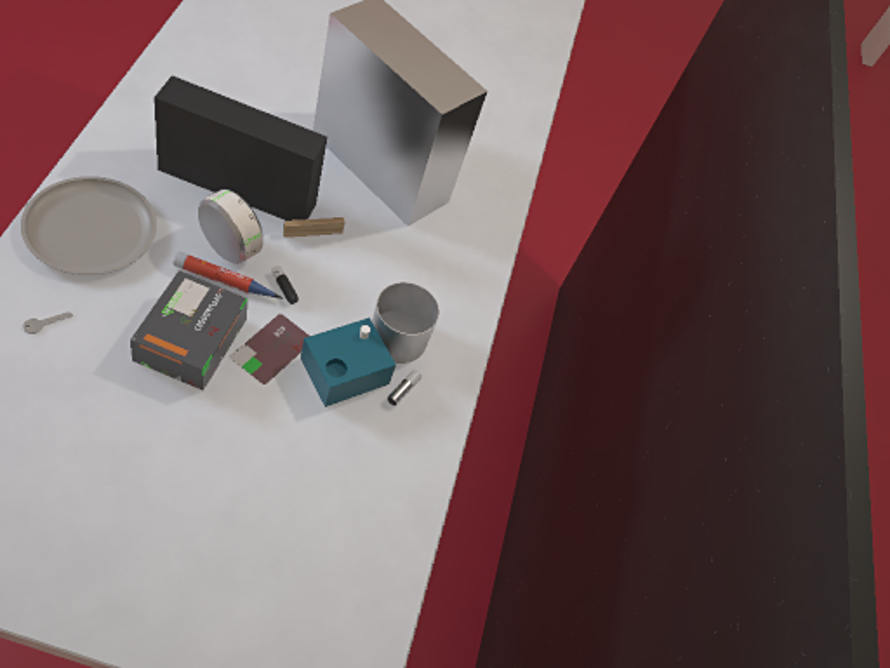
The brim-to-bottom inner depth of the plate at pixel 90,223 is 10 mm.
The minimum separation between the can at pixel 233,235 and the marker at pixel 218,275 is 11 mm.
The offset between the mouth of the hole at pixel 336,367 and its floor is 11 mm.
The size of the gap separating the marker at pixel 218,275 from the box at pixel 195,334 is 28 mm.
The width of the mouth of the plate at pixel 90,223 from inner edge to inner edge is 140 mm.
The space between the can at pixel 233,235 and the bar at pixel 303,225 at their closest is 48 mm.
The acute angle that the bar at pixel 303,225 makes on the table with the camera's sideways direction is 16 deg.
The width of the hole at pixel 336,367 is 24 mm.
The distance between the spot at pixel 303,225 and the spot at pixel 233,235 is 112 mm.
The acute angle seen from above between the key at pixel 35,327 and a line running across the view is 41 deg.
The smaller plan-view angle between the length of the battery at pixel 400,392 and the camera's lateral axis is 55 deg.
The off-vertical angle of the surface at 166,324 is 90 deg.
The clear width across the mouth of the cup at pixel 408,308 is 72 mm.
